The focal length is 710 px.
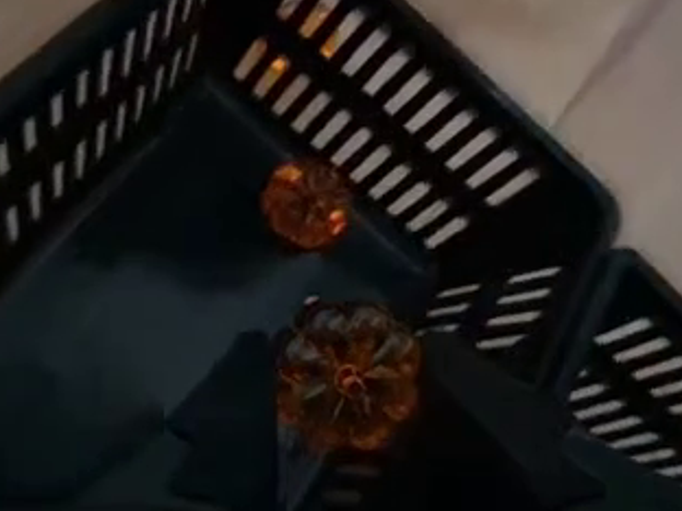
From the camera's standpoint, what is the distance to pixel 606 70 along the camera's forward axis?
0.908ft

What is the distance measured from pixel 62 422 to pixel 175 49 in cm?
8.6

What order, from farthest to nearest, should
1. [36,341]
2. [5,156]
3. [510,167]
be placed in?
[510,167] > [36,341] > [5,156]

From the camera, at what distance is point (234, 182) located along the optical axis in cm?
18.5

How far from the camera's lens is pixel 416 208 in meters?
0.192

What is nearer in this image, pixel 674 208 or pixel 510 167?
pixel 510 167

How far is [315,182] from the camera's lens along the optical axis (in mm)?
186

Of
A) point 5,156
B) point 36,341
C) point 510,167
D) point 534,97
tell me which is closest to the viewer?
point 5,156

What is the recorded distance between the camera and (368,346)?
0.105 meters

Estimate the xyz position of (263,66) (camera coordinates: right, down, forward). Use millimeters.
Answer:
(-20, -49, 182)

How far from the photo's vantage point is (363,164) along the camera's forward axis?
0.191 meters

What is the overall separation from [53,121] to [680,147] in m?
0.240

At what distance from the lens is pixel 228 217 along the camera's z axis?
18.1 cm

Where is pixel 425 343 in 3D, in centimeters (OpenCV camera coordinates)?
(1.2, 1.2, 10.1)

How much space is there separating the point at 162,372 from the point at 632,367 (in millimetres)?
116

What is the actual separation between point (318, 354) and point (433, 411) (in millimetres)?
22

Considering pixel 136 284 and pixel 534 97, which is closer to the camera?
pixel 136 284

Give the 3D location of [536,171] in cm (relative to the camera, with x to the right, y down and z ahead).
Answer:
(4.7, -2.0, 17.3)

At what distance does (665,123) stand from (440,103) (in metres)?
0.154

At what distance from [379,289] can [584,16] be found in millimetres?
159

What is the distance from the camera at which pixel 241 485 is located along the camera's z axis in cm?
6.2

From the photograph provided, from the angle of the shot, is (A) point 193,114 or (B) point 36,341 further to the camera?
(A) point 193,114

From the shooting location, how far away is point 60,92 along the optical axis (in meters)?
0.123
